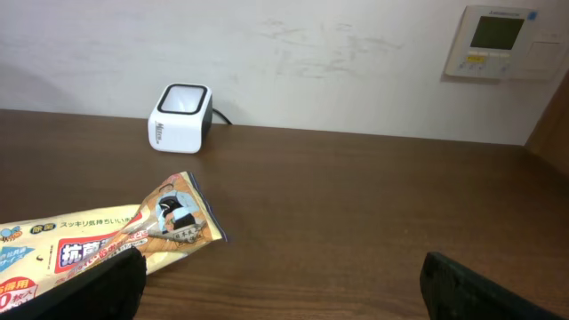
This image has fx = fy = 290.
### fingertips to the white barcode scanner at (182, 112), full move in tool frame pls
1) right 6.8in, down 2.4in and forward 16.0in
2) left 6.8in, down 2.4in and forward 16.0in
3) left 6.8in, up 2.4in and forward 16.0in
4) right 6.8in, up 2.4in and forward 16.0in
2

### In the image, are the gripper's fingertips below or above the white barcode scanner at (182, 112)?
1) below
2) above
1

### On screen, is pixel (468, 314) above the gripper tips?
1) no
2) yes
1

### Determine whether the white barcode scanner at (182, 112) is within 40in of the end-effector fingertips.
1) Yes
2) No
1

